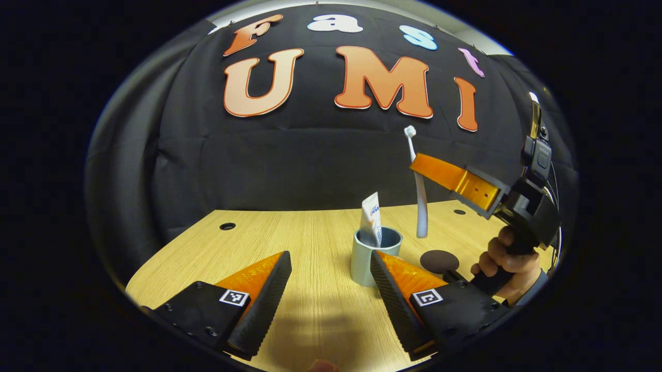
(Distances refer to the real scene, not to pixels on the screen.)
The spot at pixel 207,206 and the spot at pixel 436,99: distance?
About 108.9 centimeters apart.

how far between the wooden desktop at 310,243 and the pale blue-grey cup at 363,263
My estimate is 19.9 centimeters.

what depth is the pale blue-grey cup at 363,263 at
The pale blue-grey cup at 363,263 sits about 25.0 centimeters away.

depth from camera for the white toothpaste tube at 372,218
Roughly 23.2 centimeters from the viewpoint.

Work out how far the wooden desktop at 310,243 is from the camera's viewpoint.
Approximately 41.5 centimeters.

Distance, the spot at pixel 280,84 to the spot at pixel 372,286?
Close to 68.4 centimeters.

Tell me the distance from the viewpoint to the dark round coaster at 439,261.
29.4 centimeters, roughly.

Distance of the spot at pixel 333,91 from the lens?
Somewhere near 45.7 centimeters.

